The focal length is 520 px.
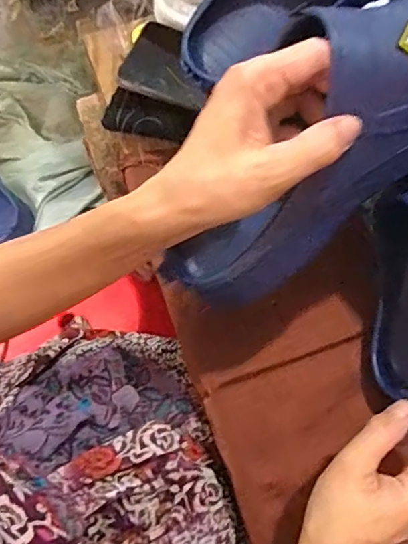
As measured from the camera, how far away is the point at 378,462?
0.308 m

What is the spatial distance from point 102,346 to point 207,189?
1.055 ft

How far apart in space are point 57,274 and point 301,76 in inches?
7.21

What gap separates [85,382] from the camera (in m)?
0.509

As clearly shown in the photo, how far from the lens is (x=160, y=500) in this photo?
49.7 centimetres

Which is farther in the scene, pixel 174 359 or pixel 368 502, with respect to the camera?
pixel 174 359

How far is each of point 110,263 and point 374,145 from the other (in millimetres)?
171

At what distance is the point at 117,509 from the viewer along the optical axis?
0.452m

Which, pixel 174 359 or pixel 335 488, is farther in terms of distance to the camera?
pixel 174 359

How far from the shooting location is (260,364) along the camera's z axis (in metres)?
0.449

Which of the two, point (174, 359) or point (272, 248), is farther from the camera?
point (174, 359)

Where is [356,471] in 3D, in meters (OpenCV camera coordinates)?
(0.092, 0.119, 0.301)

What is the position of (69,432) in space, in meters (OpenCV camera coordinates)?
(-0.111, 0.137, 0.463)

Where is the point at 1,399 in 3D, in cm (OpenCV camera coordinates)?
(-17.6, 11.3, 49.0)

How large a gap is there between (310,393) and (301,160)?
0.826ft

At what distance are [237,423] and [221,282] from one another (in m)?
0.180

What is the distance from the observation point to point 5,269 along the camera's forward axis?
0.336 m

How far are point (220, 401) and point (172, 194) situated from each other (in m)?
0.237

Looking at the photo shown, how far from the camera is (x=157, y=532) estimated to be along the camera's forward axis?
47.3 cm

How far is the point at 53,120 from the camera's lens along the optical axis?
3.630ft

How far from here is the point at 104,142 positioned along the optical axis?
0.562m
